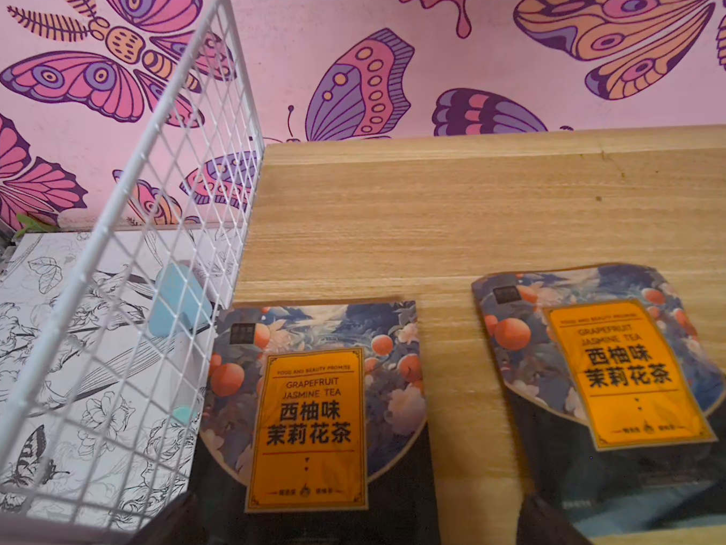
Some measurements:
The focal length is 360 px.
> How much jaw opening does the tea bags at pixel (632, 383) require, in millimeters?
76
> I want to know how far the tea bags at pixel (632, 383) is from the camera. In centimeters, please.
12.7
